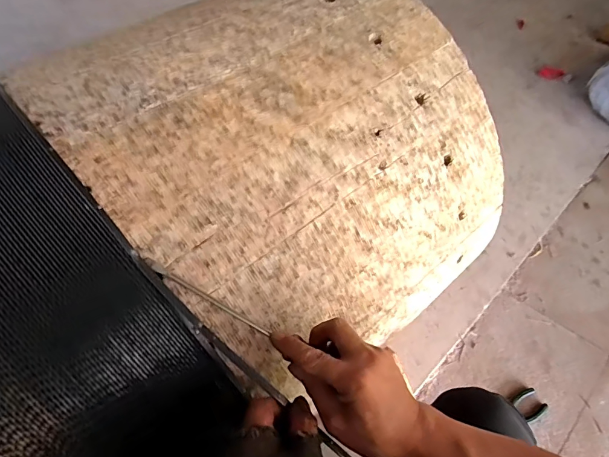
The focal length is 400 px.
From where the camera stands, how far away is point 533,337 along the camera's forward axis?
0.934 metres

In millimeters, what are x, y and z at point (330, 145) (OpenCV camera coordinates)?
(31, -91, 453)

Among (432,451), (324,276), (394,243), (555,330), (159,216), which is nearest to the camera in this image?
(432,451)

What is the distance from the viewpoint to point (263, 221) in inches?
16.48

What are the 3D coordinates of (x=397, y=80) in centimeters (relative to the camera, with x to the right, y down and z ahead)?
(11.8, -18.1, 49.4)

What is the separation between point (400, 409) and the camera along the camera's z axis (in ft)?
1.109

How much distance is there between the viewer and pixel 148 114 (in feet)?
1.384

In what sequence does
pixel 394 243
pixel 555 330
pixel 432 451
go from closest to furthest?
pixel 432 451 → pixel 394 243 → pixel 555 330

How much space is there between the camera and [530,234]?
43.35 inches

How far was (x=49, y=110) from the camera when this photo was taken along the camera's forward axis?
1.372 ft

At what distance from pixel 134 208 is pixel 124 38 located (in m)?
0.243

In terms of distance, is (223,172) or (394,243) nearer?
(223,172)

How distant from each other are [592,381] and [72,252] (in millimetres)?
1043

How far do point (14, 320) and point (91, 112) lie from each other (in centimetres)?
20.1

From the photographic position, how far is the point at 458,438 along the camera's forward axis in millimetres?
333

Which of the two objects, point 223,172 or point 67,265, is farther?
point 223,172

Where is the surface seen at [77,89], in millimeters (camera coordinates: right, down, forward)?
(-222, -137, 437)

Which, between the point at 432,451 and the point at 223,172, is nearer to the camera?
the point at 432,451

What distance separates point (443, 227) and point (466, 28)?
4.237 feet

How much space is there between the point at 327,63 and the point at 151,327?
34.3 cm

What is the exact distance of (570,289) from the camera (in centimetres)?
99.2

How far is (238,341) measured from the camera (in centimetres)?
40.8

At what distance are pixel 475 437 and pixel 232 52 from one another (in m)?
0.468
